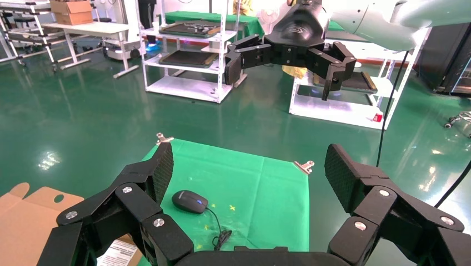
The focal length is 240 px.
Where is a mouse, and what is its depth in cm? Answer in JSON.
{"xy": [189, 201], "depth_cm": 65.5}
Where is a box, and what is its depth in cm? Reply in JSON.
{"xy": [28, 213], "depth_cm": 63.6}
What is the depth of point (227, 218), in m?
0.670
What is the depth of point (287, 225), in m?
0.661
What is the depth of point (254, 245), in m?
0.607
